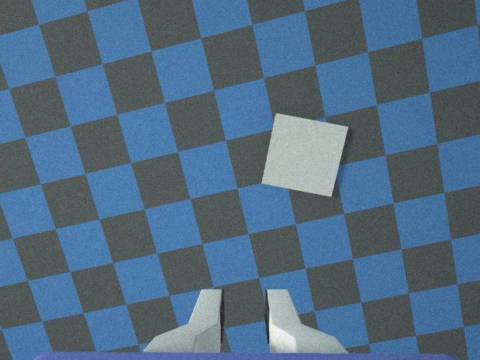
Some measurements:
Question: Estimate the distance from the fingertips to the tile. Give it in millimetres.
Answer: about 261 mm

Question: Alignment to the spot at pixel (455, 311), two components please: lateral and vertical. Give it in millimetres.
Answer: right 238 mm / down 154 mm

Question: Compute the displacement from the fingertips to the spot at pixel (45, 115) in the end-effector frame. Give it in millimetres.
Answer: left 213 mm / up 62 mm / forward 267 mm

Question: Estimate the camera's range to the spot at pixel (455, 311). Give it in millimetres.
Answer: about 416 mm

